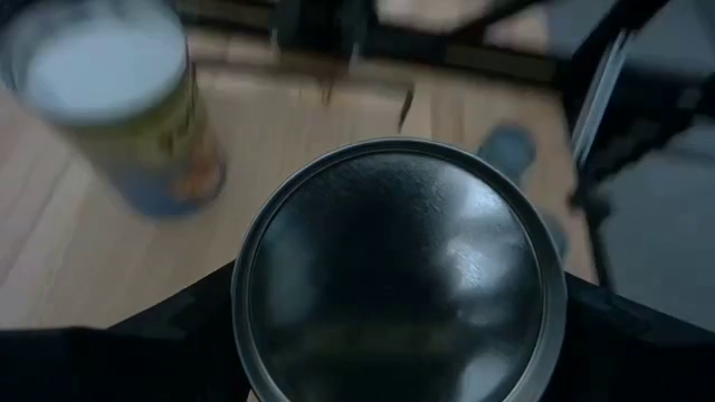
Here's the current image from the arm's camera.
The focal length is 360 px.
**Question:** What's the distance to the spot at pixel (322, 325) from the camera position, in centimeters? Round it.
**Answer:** about 7 cm

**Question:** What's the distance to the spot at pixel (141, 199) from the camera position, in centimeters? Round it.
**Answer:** about 19 cm

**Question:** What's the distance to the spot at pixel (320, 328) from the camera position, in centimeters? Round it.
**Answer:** about 7 cm

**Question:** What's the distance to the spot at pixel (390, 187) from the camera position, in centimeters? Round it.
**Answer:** about 8 cm

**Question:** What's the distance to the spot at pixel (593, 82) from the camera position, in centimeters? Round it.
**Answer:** about 47 cm

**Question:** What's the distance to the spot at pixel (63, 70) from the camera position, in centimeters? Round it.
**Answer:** about 14 cm

